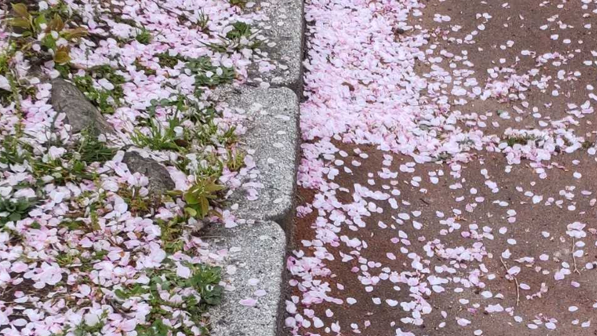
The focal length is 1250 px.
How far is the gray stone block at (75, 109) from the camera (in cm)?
399.4
